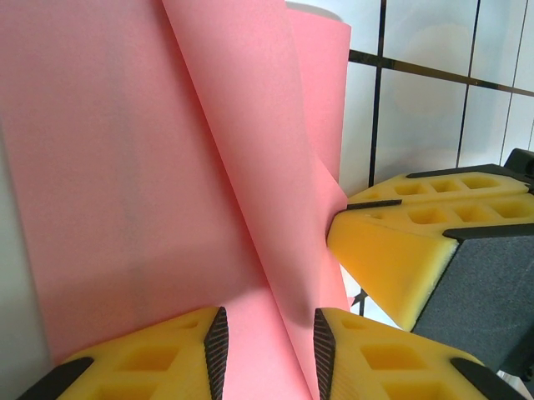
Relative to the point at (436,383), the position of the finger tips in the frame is higher.
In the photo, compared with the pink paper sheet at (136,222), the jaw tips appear lower.
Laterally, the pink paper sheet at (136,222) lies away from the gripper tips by 3.0 cm left.
